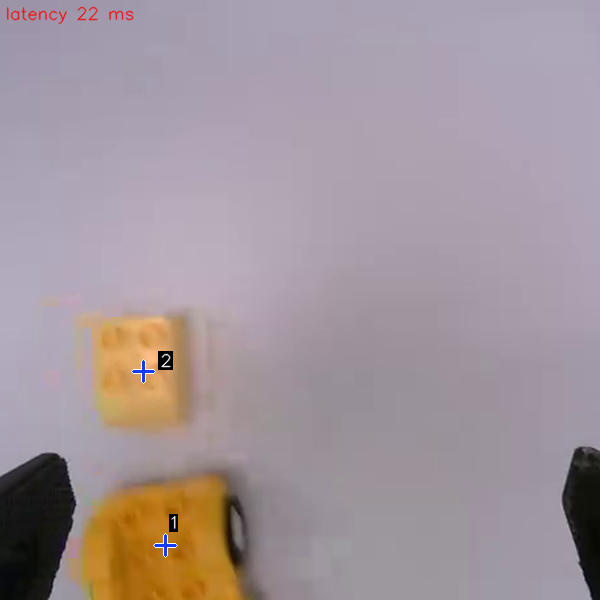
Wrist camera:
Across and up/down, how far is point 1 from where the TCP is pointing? left by 5.3 centimeters and down by 8.6 centimeters
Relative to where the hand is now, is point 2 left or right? left
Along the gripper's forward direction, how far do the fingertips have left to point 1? 5.2 centimeters
